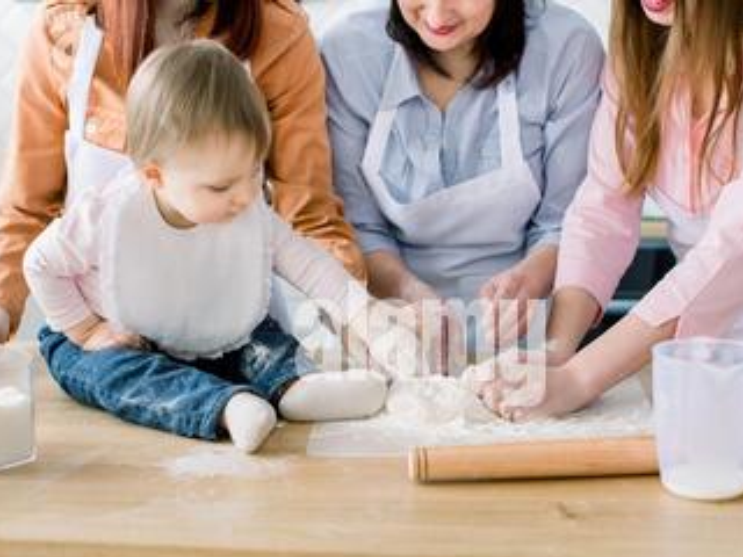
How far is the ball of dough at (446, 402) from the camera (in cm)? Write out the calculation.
Edge pixels: (387, 412), (491, 413)
Physical span ≈ 10.4 cm
Span in pixels = √((491 − 387)² + (413 − 412)²) = 104 px
Focal length ≈ 1460 px
Distance = focal length × physical span ÷ span in pixels = 1460 × 10.4 ÷ 104 = 146.0 cm
